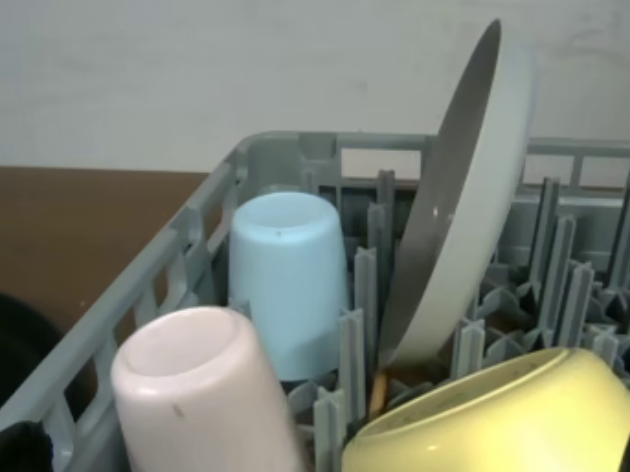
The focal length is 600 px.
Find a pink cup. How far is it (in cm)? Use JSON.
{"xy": [210, 430], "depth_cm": 21.3}
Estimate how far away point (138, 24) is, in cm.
59.5
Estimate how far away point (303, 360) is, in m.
0.321
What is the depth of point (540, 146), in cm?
42.8
